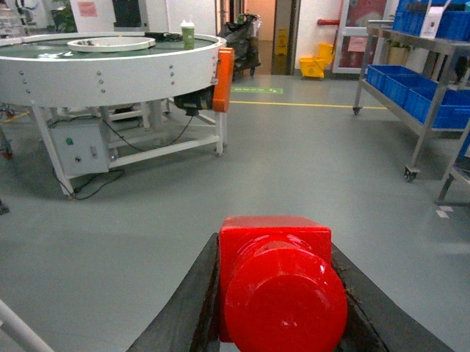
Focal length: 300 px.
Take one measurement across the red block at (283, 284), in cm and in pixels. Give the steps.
Physical span ≈ 3.1 cm
Edges: (220, 284), (341, 284)
Span in pixels = 341 - 220 = 121 px
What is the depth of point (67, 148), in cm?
172.3
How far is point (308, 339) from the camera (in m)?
0.06
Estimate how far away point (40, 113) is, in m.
1.59
